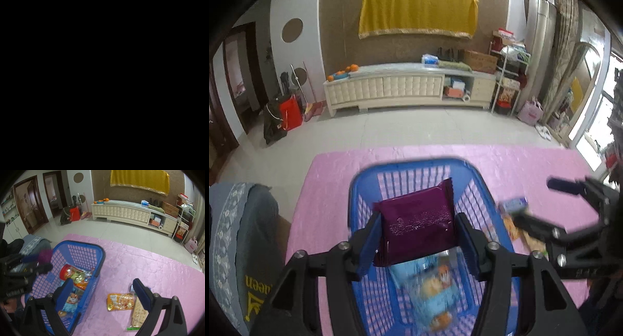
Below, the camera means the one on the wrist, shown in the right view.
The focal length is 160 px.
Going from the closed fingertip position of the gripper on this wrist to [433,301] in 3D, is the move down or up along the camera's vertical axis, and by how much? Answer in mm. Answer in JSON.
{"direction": "down", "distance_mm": 127}

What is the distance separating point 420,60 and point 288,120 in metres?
1.501

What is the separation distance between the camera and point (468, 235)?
0.278 feet

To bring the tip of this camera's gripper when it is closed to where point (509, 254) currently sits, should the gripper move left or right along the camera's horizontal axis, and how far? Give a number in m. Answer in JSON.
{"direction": "right", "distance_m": 0.046}

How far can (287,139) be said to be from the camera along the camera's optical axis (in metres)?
1.132

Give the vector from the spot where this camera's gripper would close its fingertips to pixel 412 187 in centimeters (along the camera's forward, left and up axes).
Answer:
(12.1, 0.9, 1.2)

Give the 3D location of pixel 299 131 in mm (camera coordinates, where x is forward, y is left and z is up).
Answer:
(1203, 1171, 411)

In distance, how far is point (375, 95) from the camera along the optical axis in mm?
1289

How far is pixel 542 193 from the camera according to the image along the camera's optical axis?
0.347 metres

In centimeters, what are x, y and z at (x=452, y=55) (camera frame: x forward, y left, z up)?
(130.4, -35.4, 124.7)

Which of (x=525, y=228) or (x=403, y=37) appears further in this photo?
(x=403, y=37)

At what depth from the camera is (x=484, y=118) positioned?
142.0 centimetres

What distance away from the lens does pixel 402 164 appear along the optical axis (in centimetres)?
21.9

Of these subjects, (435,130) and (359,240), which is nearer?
(359,240)

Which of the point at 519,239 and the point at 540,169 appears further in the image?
the point at 540,169

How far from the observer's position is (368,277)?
0.506 ft

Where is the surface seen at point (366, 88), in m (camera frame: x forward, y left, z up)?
(1.210, 0.463, 0.755)

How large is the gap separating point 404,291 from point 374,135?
43.27 inches

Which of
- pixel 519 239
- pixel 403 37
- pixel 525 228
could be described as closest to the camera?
pixel 525 228

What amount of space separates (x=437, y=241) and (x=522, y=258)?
0.058 metres

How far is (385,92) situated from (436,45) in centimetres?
76.0

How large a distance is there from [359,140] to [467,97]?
1.117m

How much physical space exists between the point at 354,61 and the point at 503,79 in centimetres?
152.7

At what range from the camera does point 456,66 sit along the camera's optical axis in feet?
3.904

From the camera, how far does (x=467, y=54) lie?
118.5cm

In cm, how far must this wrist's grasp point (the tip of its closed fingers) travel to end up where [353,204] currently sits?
9.1

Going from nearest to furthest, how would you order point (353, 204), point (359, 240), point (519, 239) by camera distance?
point (359, 240) → point (353, 204) → point (519, 239)
